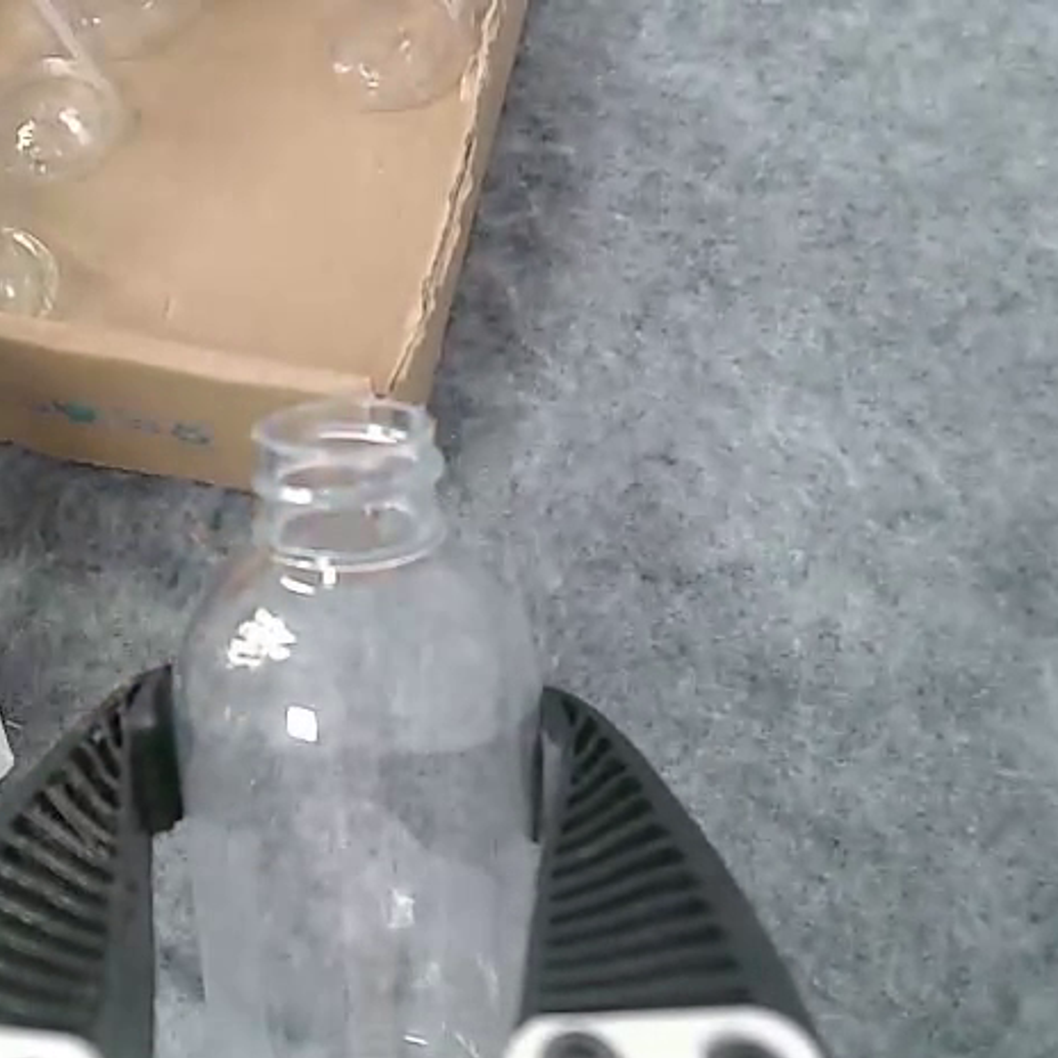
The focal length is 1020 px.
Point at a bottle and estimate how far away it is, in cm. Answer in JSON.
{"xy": [356, 671], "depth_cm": 11.8}
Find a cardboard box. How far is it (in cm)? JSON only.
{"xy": [272, 245], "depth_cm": 25.2}
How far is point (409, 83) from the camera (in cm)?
26.6
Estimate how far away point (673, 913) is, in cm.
9.3
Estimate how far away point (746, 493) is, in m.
0.216
